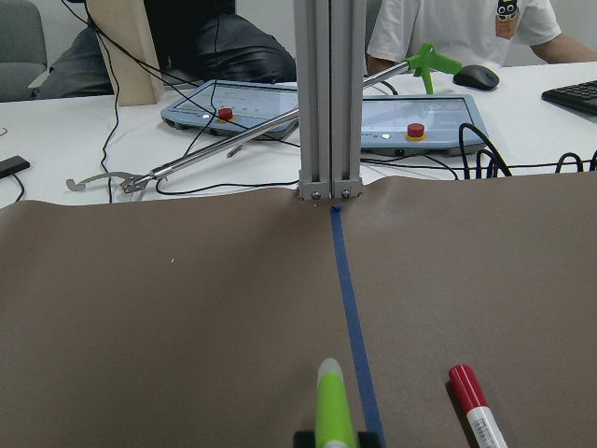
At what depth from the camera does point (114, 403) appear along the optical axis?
0.297 meters

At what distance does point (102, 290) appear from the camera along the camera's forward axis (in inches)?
15.22

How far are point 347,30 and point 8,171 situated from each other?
0.718 metres

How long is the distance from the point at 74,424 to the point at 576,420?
32.6 centimetres

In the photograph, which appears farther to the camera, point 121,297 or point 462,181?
point 462,181

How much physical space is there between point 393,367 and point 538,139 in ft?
2.193

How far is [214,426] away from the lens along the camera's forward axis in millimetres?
280

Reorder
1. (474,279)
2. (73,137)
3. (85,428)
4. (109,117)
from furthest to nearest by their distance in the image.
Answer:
(109,117) > (73,137) > (474,279) > (85,428)

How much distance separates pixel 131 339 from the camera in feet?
1.117

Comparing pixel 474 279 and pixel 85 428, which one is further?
pixel 474 279

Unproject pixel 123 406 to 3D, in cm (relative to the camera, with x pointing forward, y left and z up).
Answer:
(29.4, 12.0, -12.6)

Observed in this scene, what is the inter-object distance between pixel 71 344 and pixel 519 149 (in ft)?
2.474

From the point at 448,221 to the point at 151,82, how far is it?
0.838m

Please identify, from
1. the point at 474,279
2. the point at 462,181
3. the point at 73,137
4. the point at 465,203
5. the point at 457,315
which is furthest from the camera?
the point at 73,137

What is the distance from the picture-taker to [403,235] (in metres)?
0.426

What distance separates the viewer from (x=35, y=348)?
338 mm

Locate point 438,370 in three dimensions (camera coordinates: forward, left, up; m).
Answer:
(0.304, -0.099, -0.104)

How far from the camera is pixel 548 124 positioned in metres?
0.843

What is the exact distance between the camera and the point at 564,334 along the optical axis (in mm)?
323

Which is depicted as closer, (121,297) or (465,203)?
(121,297)

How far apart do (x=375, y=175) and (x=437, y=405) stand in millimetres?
486

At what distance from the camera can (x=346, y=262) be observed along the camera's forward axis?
0.399m

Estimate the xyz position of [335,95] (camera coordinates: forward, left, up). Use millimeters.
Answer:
(408, -35, 120)
